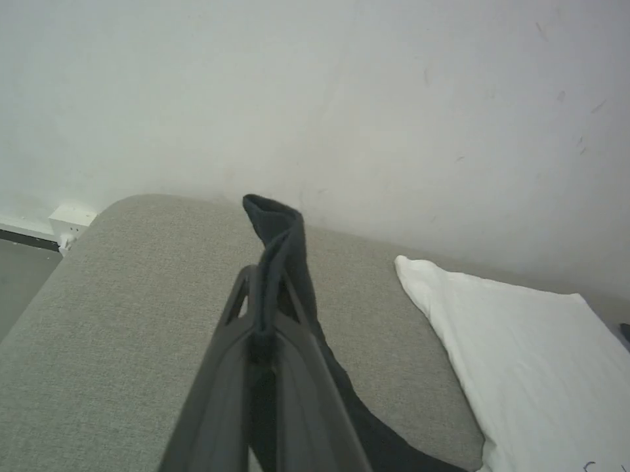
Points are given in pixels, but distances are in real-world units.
Please determine how far apart pixel <566, 143> and pixel <178, 345> are. Round it. 62 centimeters
Please determine how far apart pixel <348, 76> and pixel <39, 328> are. Round it. 50 centimeters
Please determine how far apart pixel <502, 388> and pixel <354, 292> are. Round it. 19 centimeters
What is the distance between the camera and pixel <39, 328>? Round it. 30 centimeters
If I'm looking through this camera, how far away is pixel <178, 345>? Round it. 32 centimeters
Looking at this photo, what's the depth of pixel <566, 143>? Round it. 54 centimeters
what depth is pixel <348, 76> at
Round it. 48 centimeters
Estimate the extra distance from the camera to pixel <354, 292> compared with pixel <75, 348>. Round it. 14 centimeters
